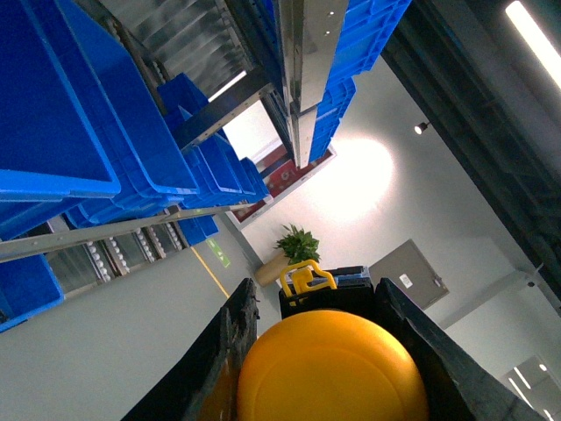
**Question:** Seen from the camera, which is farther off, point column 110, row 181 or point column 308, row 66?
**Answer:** Point column 308, row 66 is the more distant one.

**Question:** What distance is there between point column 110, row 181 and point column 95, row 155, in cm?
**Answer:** Just about 4.1 cm.

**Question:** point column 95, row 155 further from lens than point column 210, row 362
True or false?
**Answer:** True.

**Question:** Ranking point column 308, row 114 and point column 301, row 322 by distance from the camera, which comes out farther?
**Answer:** Looks like point column 308, row 114.

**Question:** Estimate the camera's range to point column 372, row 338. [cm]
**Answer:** Looks like 6.9 cm.

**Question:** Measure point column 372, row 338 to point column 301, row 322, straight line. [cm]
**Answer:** It comes to 1.4 cm.

